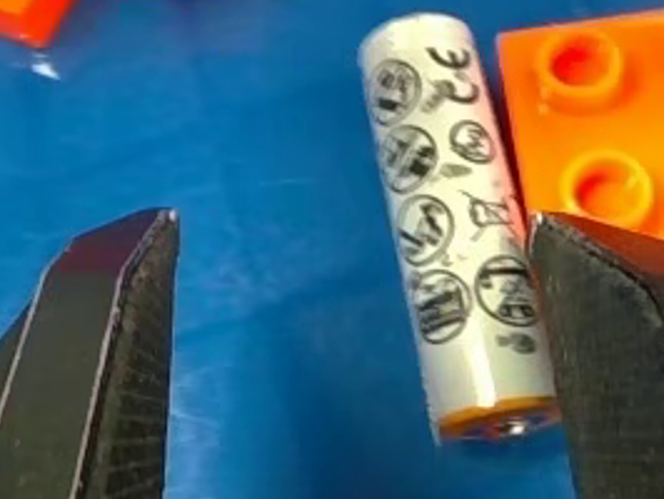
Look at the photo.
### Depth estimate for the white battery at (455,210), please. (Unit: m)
0.114 m

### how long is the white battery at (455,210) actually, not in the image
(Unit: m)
0.053 m

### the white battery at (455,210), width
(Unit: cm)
1.5 cm

